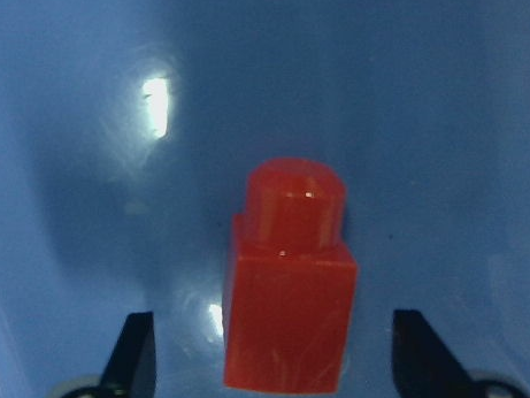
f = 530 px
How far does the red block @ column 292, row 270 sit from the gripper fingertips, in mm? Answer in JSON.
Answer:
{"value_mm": 34}
